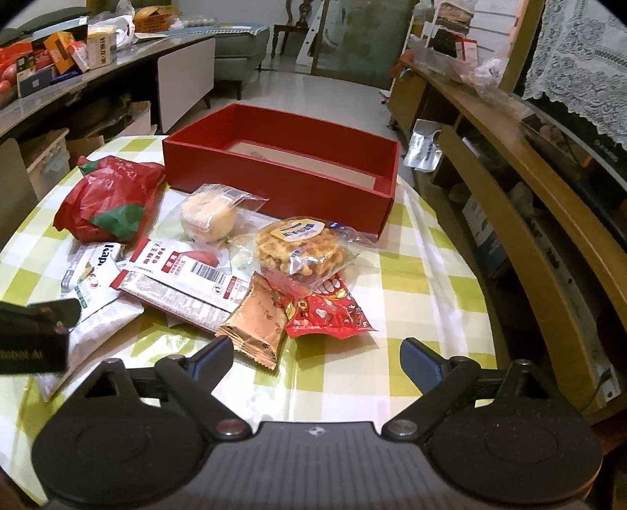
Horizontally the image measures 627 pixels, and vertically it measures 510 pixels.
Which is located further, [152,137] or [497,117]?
[497,117]

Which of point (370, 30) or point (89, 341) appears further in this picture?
point (370, 30)

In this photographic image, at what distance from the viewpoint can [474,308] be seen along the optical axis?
313 mm

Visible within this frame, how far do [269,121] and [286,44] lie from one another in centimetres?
320.5

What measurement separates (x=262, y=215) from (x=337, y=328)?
17.6 cm

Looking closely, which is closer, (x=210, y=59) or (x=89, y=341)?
(x=89, y=341)

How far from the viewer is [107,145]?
0.413m

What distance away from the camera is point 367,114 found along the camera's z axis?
1458mm

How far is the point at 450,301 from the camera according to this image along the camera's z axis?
31.2cm

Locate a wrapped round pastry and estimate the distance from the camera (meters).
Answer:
[212,220], 0.258 meters

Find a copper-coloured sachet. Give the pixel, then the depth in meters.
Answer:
[259, 322], 0.225 meters

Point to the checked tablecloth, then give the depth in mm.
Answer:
(412, 283), 301 mm

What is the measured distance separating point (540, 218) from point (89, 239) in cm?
61.4

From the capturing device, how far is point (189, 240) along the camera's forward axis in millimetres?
279

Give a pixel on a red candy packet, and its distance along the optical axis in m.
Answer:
(333, 314), 0.230 m

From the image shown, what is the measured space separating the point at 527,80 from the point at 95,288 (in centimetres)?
97.3

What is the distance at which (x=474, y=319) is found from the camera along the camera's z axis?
11.94 inches

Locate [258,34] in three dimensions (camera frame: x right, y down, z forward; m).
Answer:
(-0.291, -1.184, 1.078)

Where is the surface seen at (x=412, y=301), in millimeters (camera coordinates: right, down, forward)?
(97, 30, 284)

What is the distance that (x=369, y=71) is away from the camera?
2.004 m

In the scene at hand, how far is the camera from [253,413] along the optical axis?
19.4cm
